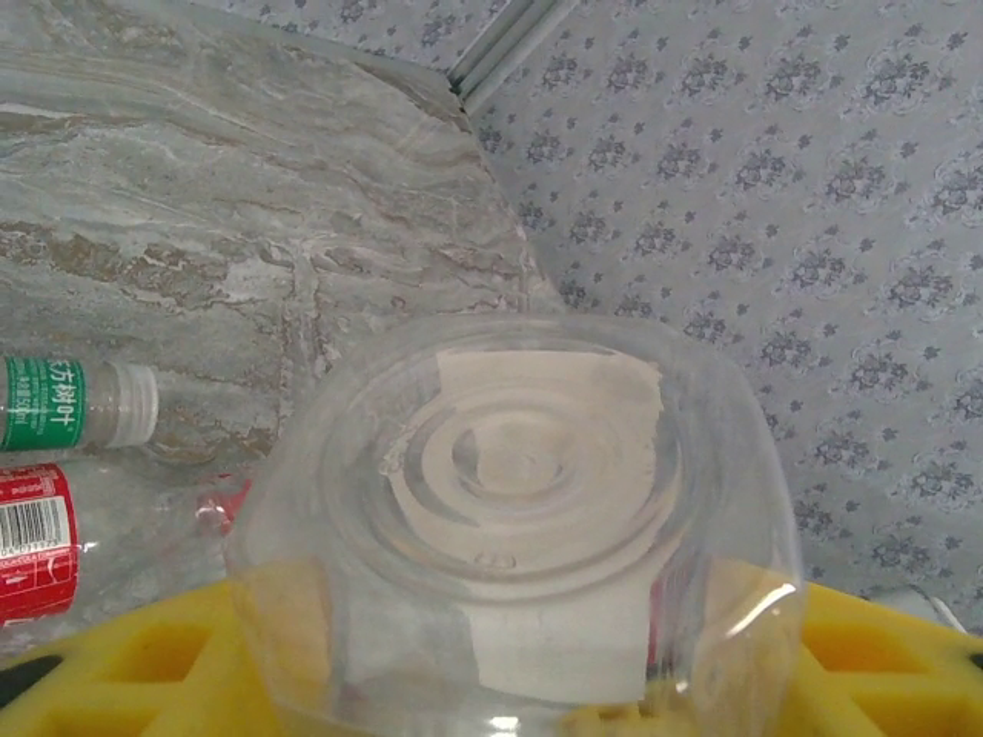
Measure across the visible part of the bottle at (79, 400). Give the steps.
Actual size: about 3.8 cm
Edge pixels: (79, 361), (79, 446)
Size in pixels = 446 - 361 = 85 px
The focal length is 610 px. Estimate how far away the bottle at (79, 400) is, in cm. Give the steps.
Distance = focal length * actual size / size in pixels = 610 * 3.8 / 85 = 27.3 cm
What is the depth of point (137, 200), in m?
0.373
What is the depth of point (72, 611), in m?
0.266
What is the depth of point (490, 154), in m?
0.788
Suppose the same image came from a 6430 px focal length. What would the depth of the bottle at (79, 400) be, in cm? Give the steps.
Distance = focal length * actual size / size in pixels = 6430 * 3.8 / 85 = 287.5 cm
